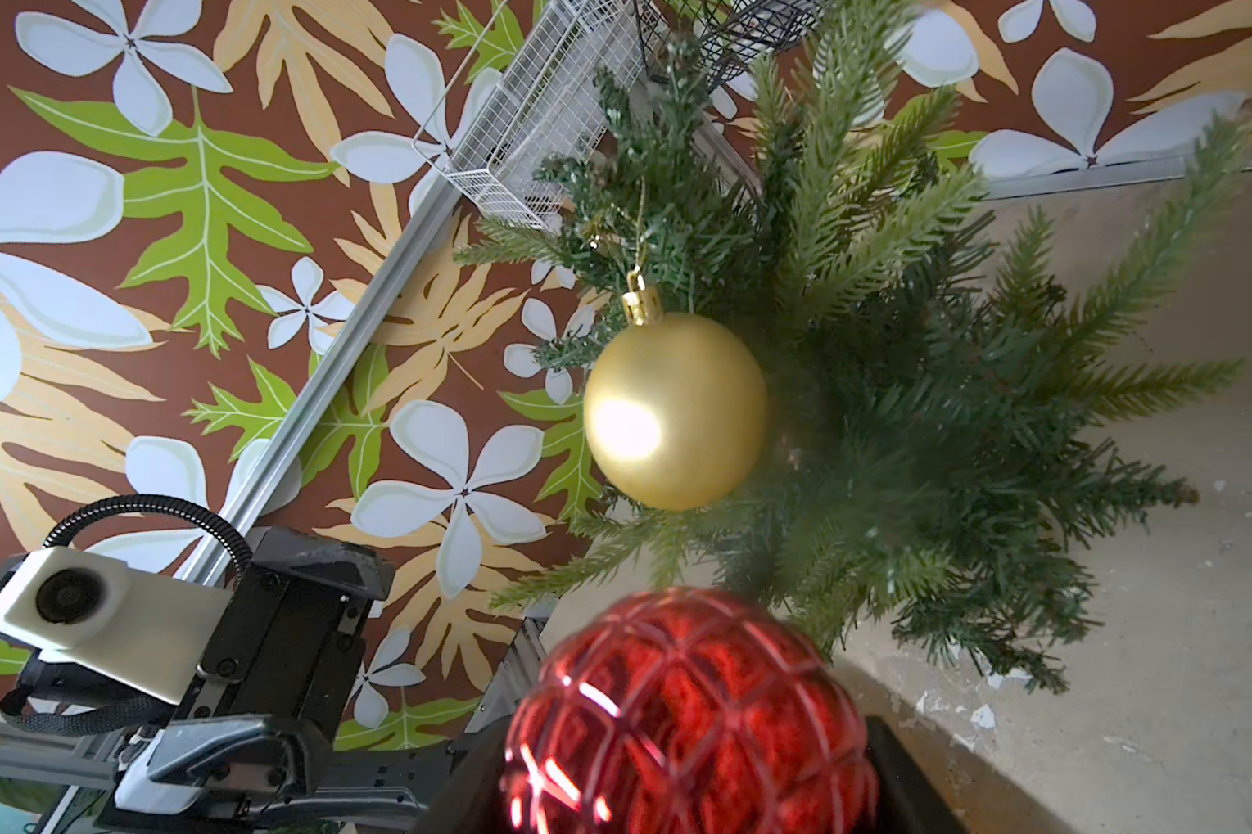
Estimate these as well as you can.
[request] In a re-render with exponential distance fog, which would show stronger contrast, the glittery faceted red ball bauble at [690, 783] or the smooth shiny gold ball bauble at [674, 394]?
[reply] The glittery faceted red ball bauble
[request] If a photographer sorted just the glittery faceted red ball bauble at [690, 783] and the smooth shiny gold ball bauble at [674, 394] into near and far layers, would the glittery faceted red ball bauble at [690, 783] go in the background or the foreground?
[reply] The foreground
